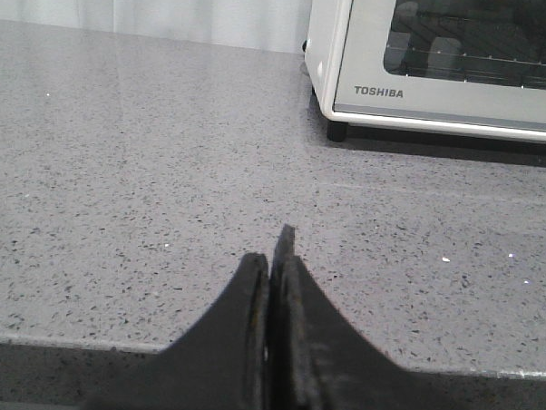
### What's the depth to pixel (214,239)? I need it in cm.
It's about 25.3 centimeters away.

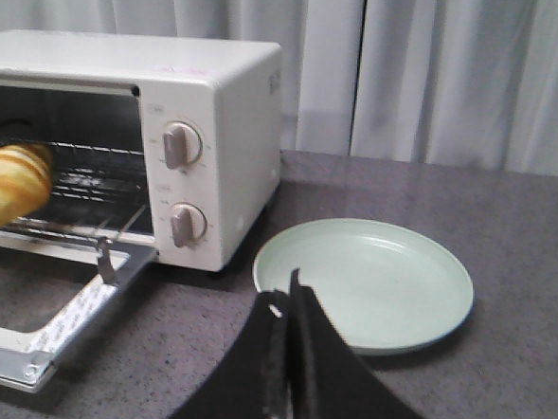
### What's the depth to pixel (148,150)? I need it in cm.
It's about 38.3 centimeters away.

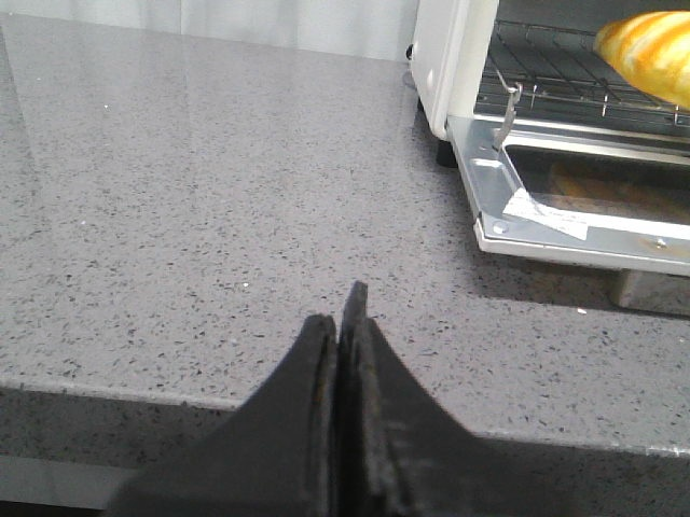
### What's the depth to pixel (450,49)? I need it in cm.
It's about 35.3 centimeters away.

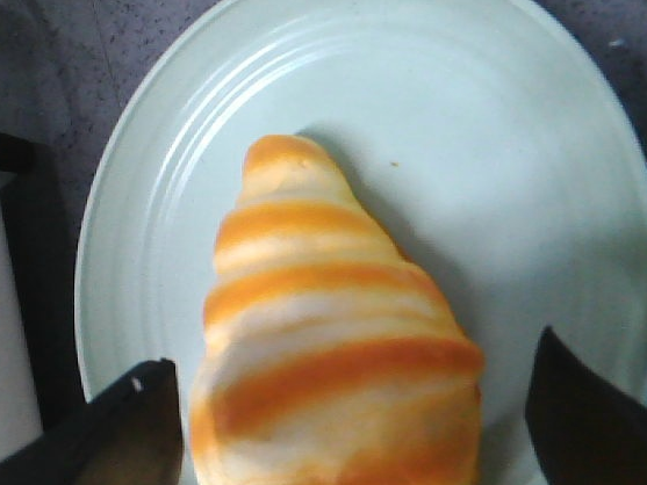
### What's the depth to pixel (220,193)? I need it in cm.
It's about 22.1 centimeters away.

